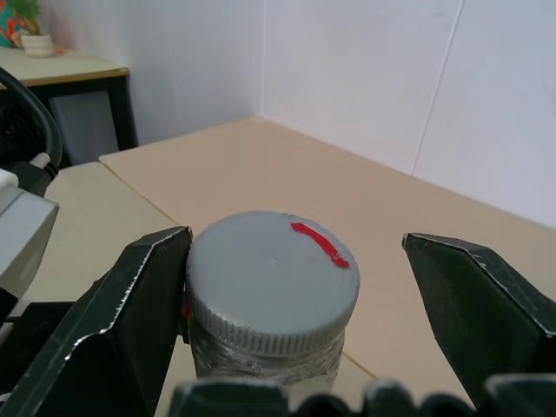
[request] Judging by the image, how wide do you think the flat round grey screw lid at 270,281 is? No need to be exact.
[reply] 4 centimeters
